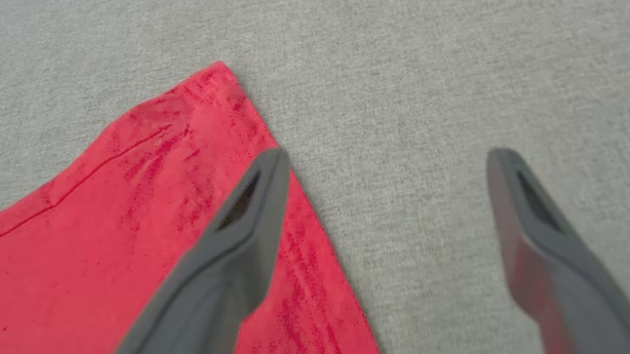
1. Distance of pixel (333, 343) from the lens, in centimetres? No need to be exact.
~19cm
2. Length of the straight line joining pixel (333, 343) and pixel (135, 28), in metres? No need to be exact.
~0.23m
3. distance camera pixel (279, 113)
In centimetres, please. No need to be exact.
~24cm
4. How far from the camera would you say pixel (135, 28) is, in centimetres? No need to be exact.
~32cm
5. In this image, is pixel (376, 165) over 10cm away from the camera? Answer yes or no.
yes
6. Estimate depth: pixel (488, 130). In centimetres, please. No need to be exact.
~21cm
